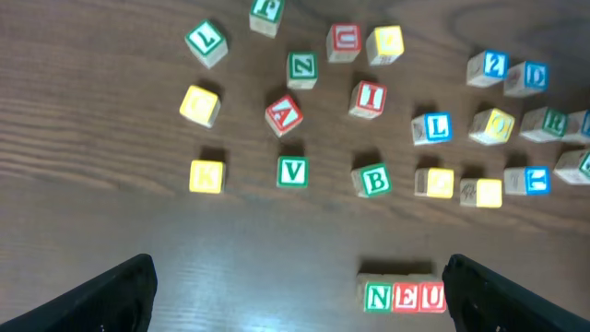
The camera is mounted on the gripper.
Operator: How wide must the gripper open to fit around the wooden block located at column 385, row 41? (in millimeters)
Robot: 38mm
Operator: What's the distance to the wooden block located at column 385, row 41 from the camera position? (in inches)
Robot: 12.8in
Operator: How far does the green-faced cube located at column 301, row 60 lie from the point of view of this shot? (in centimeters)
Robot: 31.2cm
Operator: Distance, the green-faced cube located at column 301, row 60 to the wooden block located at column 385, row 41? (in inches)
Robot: 3.8in
